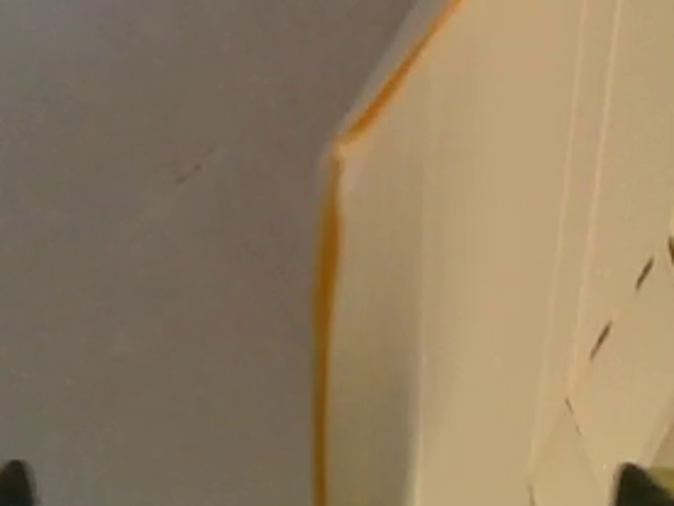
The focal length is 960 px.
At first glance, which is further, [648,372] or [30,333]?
[648,372]

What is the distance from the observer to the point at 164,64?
0.714 feet

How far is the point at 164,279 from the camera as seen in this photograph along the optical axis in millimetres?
216

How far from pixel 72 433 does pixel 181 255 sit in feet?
0.15

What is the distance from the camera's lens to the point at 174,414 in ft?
0.71

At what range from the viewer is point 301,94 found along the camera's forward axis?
9.57 inches

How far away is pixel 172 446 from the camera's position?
0.711 feet

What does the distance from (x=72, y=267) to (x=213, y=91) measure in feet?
0.18

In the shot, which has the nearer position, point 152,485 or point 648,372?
point 152,485

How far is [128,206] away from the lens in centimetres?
21.1

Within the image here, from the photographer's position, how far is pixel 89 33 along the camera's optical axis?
0.21 metres

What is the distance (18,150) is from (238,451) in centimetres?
8.6

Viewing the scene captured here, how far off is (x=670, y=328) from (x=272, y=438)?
5.89 inches

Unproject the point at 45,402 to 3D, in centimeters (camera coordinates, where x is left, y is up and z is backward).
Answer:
(6.0, -3.0, -19.8)

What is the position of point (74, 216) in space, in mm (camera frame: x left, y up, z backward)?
(56, 8, -203)

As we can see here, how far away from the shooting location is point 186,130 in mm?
221

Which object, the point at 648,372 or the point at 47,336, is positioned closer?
the point at 47,336

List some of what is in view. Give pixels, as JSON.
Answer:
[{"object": "paper box", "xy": [575, 226]}]
